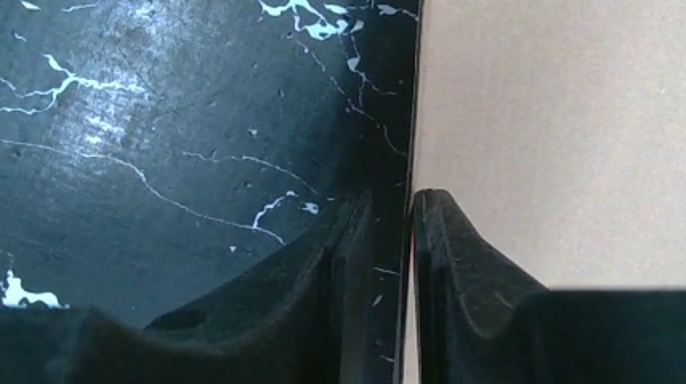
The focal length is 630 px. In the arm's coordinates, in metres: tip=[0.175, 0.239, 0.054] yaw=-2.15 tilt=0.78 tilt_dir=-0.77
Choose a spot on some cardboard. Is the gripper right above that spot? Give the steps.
Cardboard: pixel (675, 53)
Spot straight below the gripper: (368, 171)
Error right in the picture ≈ 0.097 m
Error up in the picture ≈ 0.035 m
Picture right, in the arm's axes = (cos(yaw), sin(yaw)) = (cos(-2.15), sin(-2.15)) = (-0.547, -0.837)
Picture up, in the arm's axes = (-sin(yaw), cos(yaw)) = (0.837, -0.547)
Move = error right * picture right + error up * picture up = 0.097 * (-0.547, -0.837) + 0.035 * (0.837, -0.547) = (-0.024, -0.100) m
Goal = tip + move = (0.175, 0.239) + (-0.024, -0.100) = (0.151, 0.139) m
Length of the move = sqrt((-0.024)^2 + (-0.100)^2) = 0.103 m
Lined up (within 0.02 m)? 0.103 >= 0.02, so no
